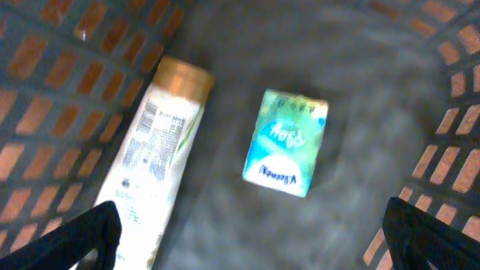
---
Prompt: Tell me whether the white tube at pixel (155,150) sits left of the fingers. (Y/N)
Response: Y.

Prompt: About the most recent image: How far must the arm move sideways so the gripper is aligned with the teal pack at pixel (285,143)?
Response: Right: 2.4 centimetres.

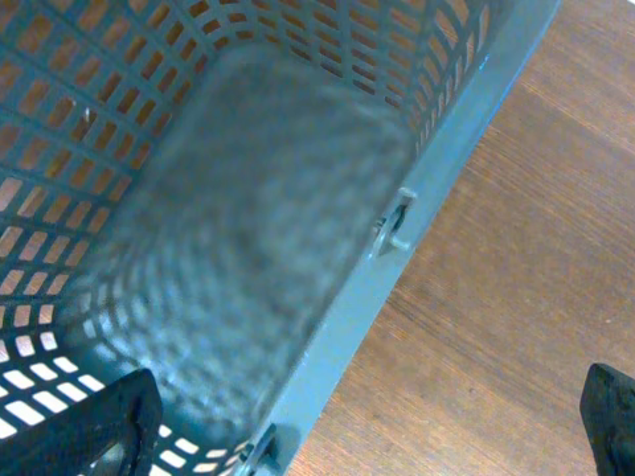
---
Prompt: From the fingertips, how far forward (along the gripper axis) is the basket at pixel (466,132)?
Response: About 8.9 centimetres.

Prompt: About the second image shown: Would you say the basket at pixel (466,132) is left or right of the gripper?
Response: Right.

